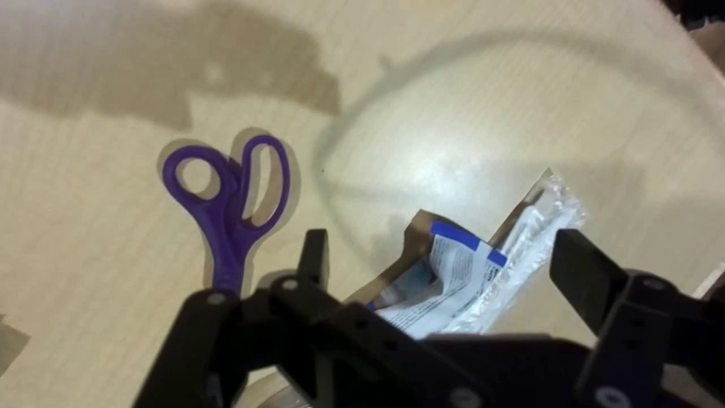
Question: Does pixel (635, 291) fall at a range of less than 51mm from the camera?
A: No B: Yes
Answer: A: No

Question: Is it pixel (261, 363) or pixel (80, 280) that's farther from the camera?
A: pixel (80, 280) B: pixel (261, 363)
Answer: A: pixel (80, 280)

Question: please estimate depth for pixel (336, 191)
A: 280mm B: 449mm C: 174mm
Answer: A: 280mm

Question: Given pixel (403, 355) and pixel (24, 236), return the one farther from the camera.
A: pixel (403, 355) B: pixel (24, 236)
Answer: B: pixel (24, 236)

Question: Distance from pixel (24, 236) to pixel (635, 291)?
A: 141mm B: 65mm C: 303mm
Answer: C: 303mm

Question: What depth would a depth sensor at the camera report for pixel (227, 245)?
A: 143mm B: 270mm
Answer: B: 270mm

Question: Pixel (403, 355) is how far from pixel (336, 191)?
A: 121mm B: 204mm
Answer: B: 204mm

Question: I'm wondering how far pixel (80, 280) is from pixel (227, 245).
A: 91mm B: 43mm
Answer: A: 91mm

